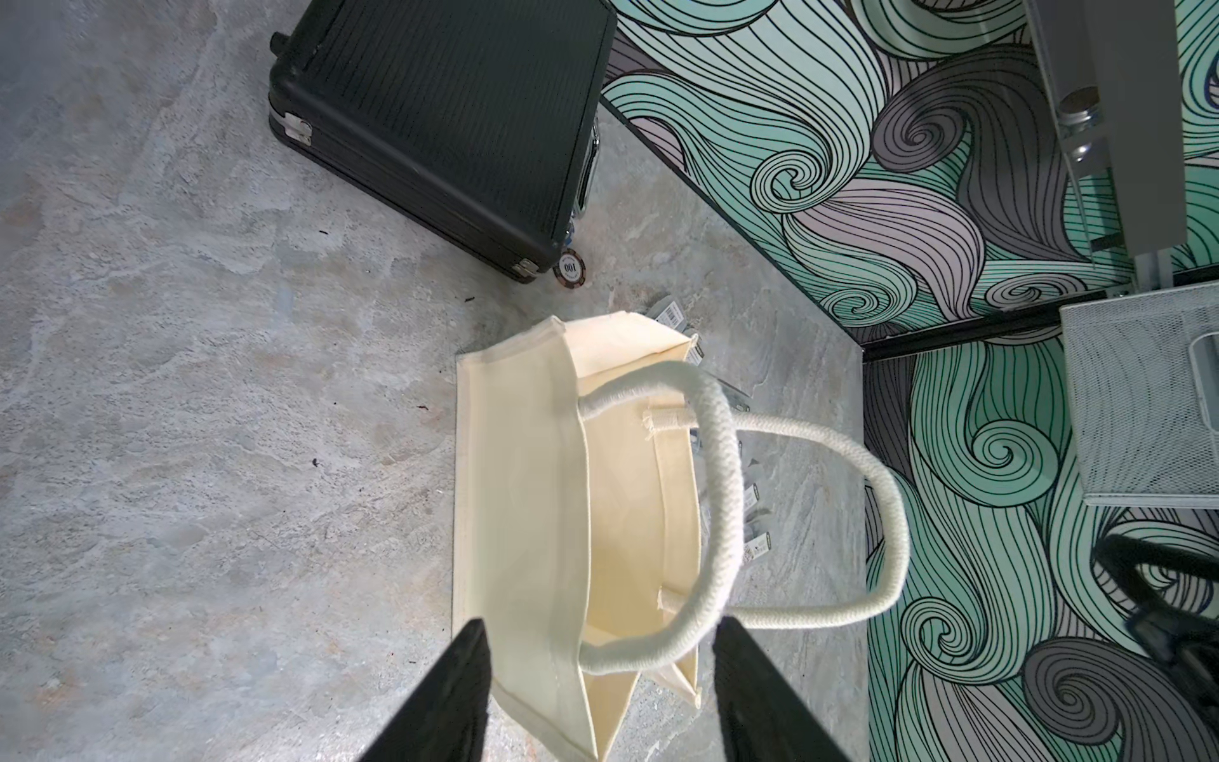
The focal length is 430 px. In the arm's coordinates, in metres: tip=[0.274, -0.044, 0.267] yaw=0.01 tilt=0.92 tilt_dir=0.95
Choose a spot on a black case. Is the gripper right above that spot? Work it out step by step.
Black case: pixel (438, 99)
Where the gripper would land: (376, 538)
Gap right in the picture ~ 0.001 m
Gap up in the picture ~ 0.297 m
Picture right, in the arm's axes = (cos(yaw), sin(yaw)) = (cos(0.01), sin(0.01)) = (1.000, 0.010)
Picture up, in the arm's axes = (-sin(yaw), cos(yaw)) = (-0.010, 1.000)
Move = gap right * picture right + gap up * picture up = 0.001 * (1.000, 0.010) + 0.297 * (-0.010, 1.000) = (-0.002, 0.297) m
Target = tip + move = (0.274, -0.044) + (-0.002, 0.297) = (0.272, 0.253) m
Length of the move = sqrt((-0.002)**2 + 0.297**2) = 0.297 m
Lined up (within 0.02 m)? 0.297 >= 0.02, so no
